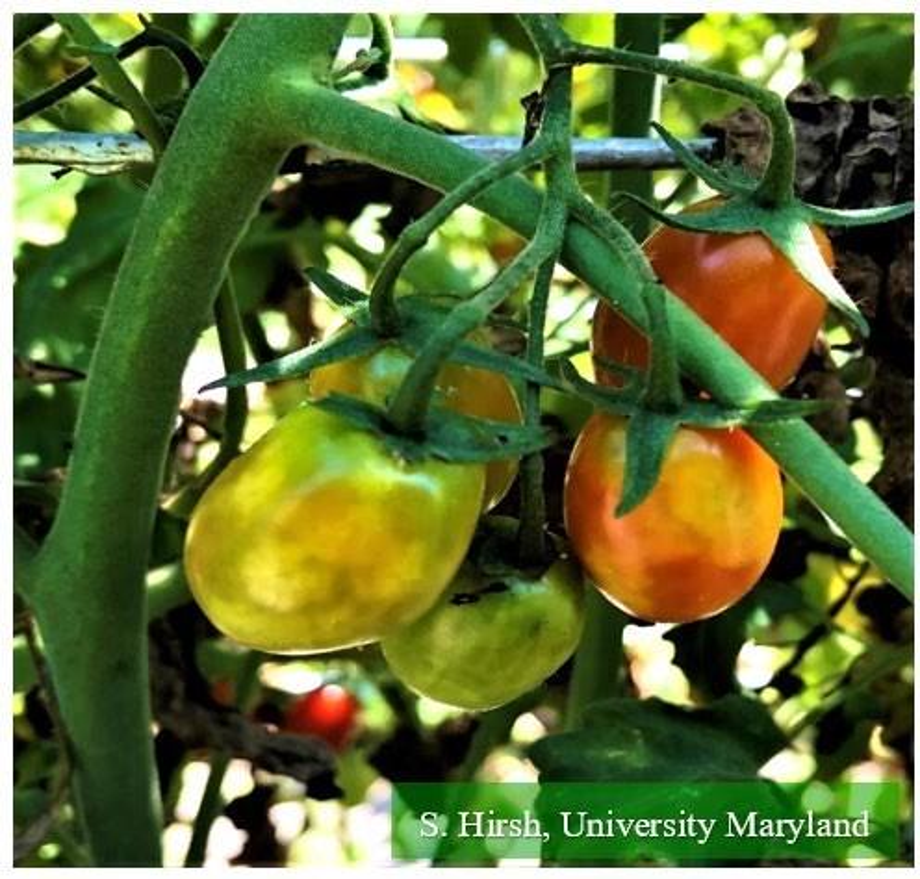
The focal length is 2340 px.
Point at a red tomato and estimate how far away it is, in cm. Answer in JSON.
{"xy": [726, 299], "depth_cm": 30.1}
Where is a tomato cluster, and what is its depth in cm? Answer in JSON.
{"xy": [420, 518], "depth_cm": 26.8}
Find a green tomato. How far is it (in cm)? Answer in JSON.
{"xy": [327, 538], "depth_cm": 26.9}
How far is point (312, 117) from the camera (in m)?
0.294
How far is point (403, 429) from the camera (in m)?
0.270
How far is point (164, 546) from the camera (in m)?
0.447
